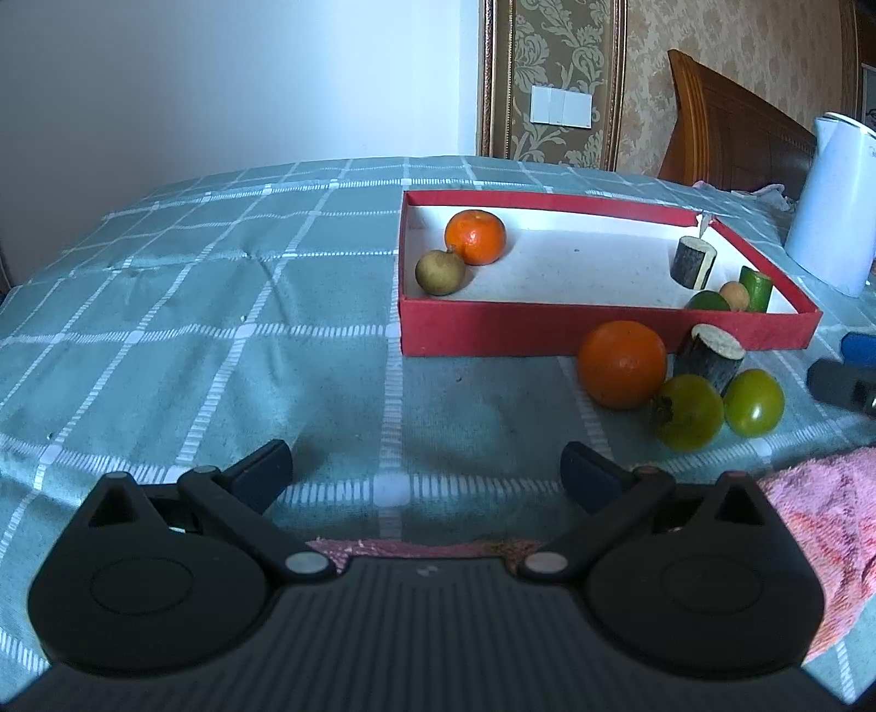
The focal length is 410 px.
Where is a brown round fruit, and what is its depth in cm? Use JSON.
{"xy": [439, 273], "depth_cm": 24.0}
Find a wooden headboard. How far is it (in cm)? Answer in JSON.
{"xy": [728, 132], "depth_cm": 90.0}
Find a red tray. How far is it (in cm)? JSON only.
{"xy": [511, 329], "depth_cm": 19.5}
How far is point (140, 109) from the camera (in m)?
0.614
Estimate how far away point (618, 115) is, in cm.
85.1
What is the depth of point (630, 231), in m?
0.352
